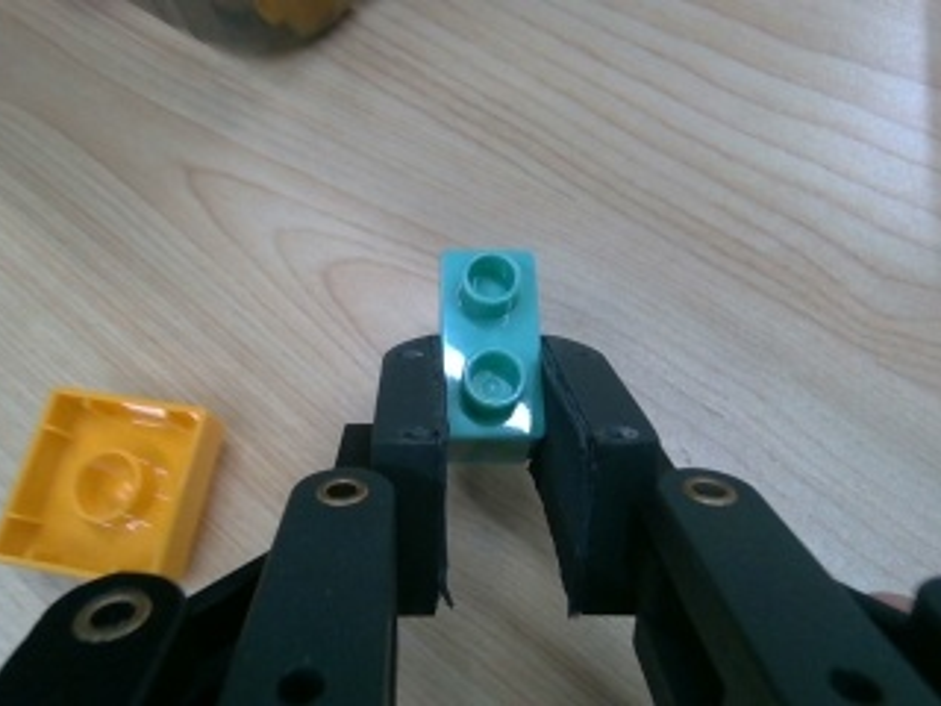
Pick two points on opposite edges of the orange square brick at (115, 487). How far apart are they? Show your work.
True size ≈ 3.3 cm
Endpoints: (22, 469), (206, 506)
Size in pixels = √((206 − 22)² + (506 − 469)²) = 188 px
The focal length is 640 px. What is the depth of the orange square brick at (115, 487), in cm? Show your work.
Distance from the camera = focal length × true size ÷ size in pixels = 640 × 3.3 ÷ 188 = 11.2 cm
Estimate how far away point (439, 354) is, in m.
0.095
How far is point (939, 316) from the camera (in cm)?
12.3
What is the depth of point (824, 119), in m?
0.143
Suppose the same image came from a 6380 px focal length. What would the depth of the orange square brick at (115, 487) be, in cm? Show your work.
Distance from the camera = focal length × true size ÷ size in pixels = 6380 × 3.3 ÷ 188 = 112.0 cm
